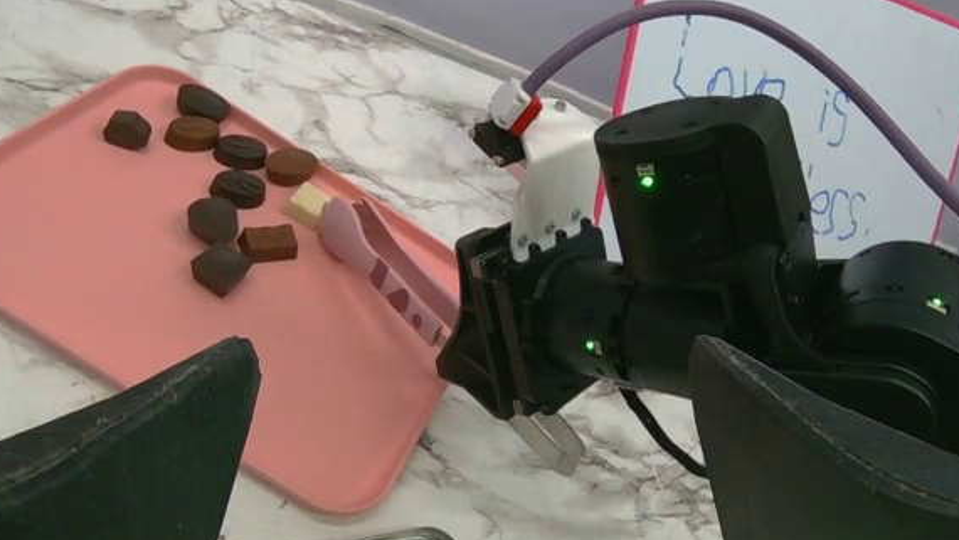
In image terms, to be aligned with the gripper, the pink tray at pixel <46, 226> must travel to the right.
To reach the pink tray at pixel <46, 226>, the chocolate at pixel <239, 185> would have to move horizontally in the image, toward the left.
